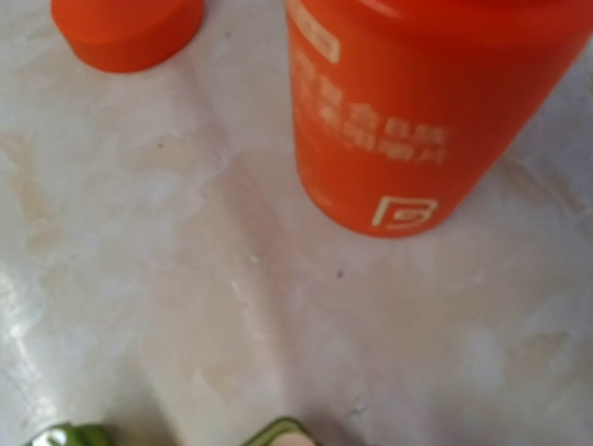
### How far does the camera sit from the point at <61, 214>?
~140 millimeters

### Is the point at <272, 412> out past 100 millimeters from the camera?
Yes

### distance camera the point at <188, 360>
~127 millimeters

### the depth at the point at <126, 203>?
~141 millimeters

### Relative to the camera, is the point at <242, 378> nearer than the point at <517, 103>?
No

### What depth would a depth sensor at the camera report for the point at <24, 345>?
~128 millimeters

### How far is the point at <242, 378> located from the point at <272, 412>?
~12 millimeters

